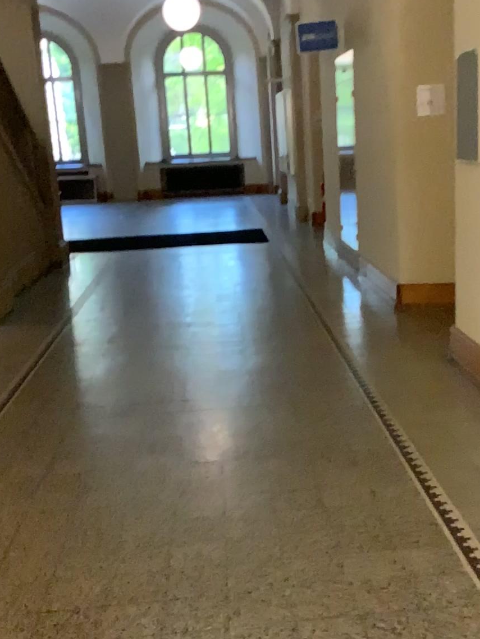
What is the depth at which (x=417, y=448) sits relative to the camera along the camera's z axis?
4017 millimetres

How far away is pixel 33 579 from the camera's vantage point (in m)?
3.07

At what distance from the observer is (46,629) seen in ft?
8.98

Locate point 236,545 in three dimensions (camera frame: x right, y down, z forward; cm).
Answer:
(-1, 82, 322)

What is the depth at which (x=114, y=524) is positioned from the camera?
11.4ft

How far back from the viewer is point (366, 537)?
320cm

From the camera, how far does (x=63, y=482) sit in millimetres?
3915

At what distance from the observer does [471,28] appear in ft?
16.1

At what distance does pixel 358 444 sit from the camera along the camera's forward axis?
4.13 metres

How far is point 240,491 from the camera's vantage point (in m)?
3.71
